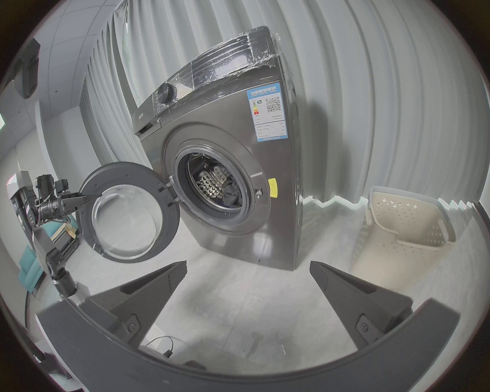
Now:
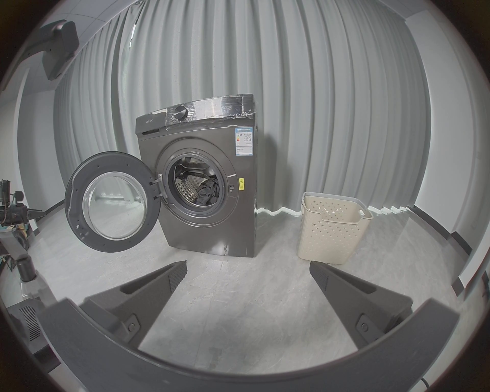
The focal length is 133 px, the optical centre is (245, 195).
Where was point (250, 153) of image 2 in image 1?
[283, 134]
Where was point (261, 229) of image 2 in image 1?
[307, 229]
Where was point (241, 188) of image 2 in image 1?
[273, 195]
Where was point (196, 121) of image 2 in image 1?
[186, 98]
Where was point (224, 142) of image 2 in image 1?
[236, 123]
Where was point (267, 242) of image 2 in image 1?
[313, 249]
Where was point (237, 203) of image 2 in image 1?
[270, 211]
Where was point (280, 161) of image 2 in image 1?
[333, 136]
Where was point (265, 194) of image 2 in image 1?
[314, 182]
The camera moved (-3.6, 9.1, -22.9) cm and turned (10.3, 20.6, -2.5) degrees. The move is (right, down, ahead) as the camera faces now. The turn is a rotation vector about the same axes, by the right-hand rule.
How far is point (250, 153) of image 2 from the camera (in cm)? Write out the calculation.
Same point in image 1: (283, 134)
Lens distortion: too large to triangulate
Depth ≈ 51.0 cm
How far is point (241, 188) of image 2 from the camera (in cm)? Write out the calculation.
Same point in image 1: (273, 195)
Lens distortion: small
With the camera's turn undone = (273, 195) rotated by (-10.3, -20.6, 2.5) degrees = (224, 219)
Disparity in y = 219 - 188 = 31 px
Pixels from centre = 219 - 195 = 24 px
Depth = (focal length · move down - pixels from centre · move ahead) / disparity = (133 · 9.1 - 24 · (-22.9)) / 31 = (1210.3 - (-549.6)) / 31 = 1759.9 / 31 = 56.8 cm
